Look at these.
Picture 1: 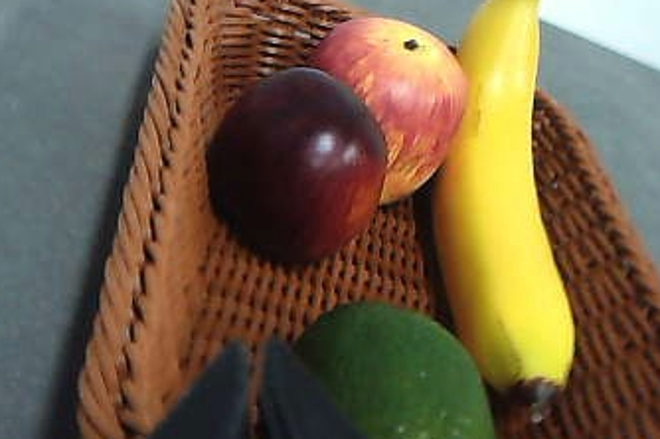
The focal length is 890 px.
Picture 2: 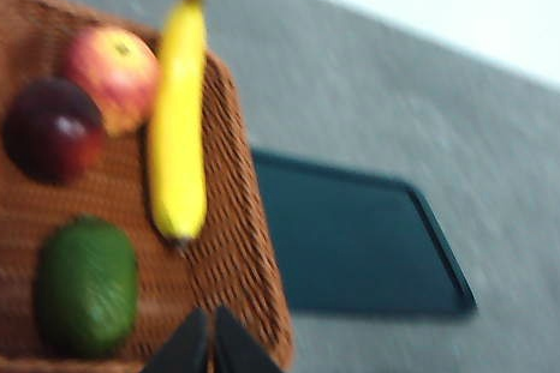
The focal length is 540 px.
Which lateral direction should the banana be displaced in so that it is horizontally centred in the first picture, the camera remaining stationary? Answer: left
